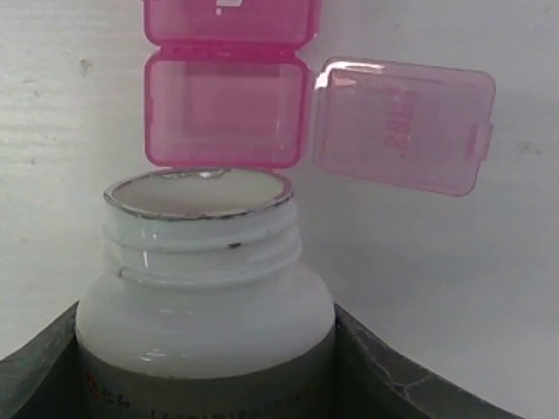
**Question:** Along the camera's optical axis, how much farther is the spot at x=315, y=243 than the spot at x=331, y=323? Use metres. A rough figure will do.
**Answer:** 0.07 m

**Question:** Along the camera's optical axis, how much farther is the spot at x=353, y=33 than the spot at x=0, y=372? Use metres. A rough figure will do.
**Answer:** 0.07 m

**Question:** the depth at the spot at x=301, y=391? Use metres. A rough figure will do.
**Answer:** 0.11 m

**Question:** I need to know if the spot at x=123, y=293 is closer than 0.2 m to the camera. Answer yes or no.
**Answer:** yes

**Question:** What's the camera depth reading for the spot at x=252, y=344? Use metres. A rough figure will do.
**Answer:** 0.10 m

